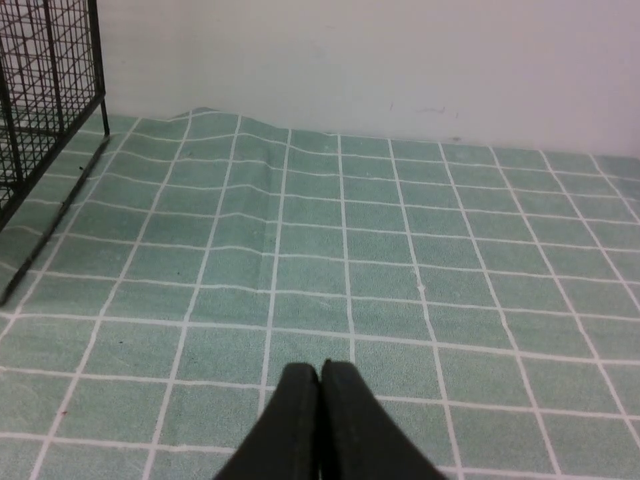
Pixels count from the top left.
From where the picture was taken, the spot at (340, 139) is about 0.571 m away.
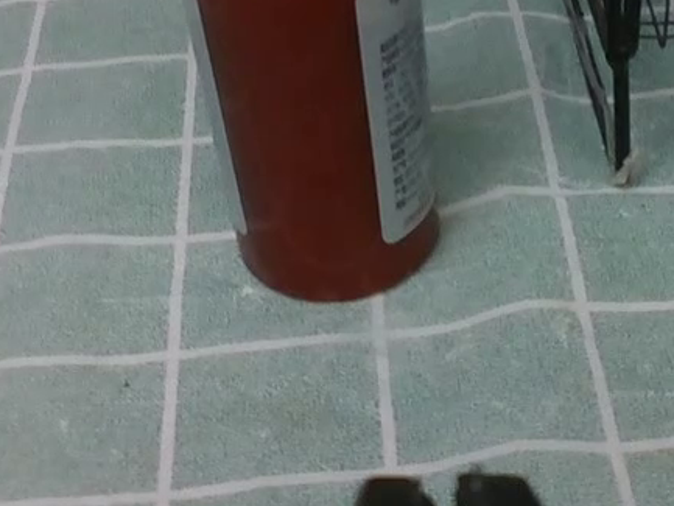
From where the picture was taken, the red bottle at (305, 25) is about 0.270 m away.
